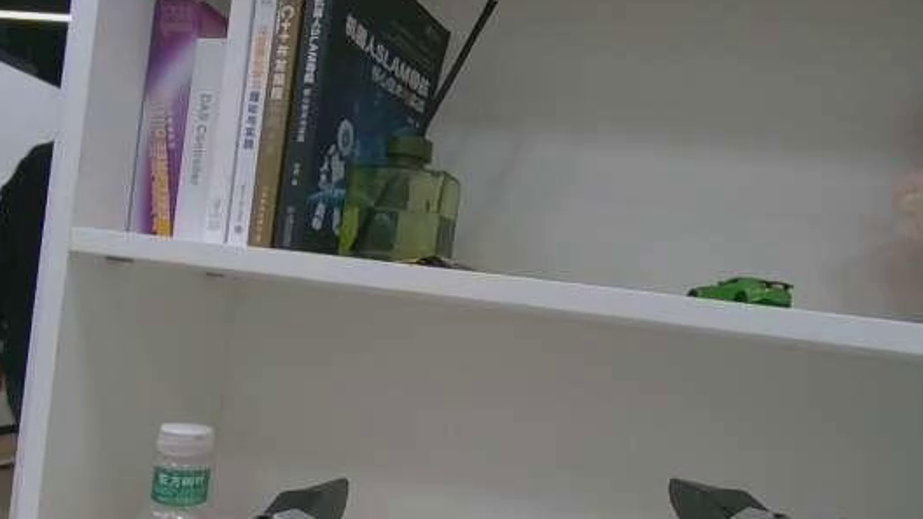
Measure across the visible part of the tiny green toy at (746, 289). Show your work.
Real size: about 6.0 cm
Edges: (706, 285), (791, 294)
Size in pixels = sqrt((791 - 706)^2 + (294 - 285)^2) = 85 px
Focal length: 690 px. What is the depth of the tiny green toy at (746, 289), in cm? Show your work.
Distance = focal length * real size / size in pixels = 690 * 6.0 / 85 = 48.7 cm
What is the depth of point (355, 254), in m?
0.594
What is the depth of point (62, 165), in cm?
51.4
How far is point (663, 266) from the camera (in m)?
0.660
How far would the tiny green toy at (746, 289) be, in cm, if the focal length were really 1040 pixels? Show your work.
Distance = focal length * real size / size in pixels = 1040 * 6.0 / 85 = 73.4 cm
